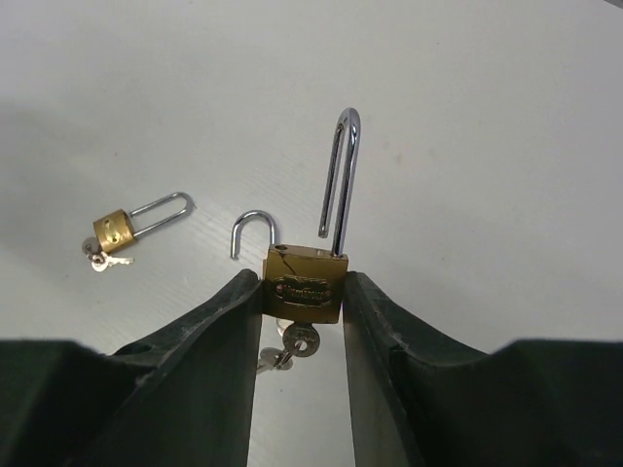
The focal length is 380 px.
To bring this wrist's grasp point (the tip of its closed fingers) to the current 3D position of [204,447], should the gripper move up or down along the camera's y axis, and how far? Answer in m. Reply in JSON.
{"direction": "down", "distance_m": 0.023}

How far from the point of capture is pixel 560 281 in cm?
30.0

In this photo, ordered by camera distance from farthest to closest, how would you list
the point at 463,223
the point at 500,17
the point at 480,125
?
the point at 500,17 > the point at 480,125 > the point at 463,223

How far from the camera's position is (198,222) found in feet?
1.049

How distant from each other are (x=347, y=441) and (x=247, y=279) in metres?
0.203

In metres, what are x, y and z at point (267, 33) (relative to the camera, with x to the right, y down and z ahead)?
(-0.041, -0.194, 0.374)

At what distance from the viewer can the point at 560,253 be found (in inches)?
12.07

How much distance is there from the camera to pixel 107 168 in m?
0.335

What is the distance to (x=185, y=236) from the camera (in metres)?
0.316

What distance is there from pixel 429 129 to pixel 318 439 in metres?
0.269

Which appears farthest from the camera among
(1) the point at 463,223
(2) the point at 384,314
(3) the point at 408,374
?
(1) the point at 463,223

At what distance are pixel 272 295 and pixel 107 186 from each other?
0.258 m

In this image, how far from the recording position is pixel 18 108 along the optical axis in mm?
354

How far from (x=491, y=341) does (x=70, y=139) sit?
39.7 centimetres

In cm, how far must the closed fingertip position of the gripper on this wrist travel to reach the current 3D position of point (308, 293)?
1.1

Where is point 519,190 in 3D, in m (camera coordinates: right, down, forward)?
(0.179, -0.034, 0.322)

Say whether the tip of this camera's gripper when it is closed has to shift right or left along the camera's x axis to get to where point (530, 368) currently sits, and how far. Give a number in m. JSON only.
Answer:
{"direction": "right", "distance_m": 0.021}

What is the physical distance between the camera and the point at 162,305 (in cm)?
30.1

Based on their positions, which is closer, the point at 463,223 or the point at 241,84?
the point at 463,223

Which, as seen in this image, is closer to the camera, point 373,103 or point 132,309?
point 132,309

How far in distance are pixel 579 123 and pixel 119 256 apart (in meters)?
0.417

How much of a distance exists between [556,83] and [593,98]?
3.5cm

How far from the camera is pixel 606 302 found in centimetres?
29.5

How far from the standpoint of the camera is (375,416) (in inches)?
3.21

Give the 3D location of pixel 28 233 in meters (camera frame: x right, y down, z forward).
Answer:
(-0.237, 0.003, 0.320)

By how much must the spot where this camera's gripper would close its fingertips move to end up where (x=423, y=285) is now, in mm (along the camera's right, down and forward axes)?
(93, 25, 152)

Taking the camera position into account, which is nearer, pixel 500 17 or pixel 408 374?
pixel 408 374
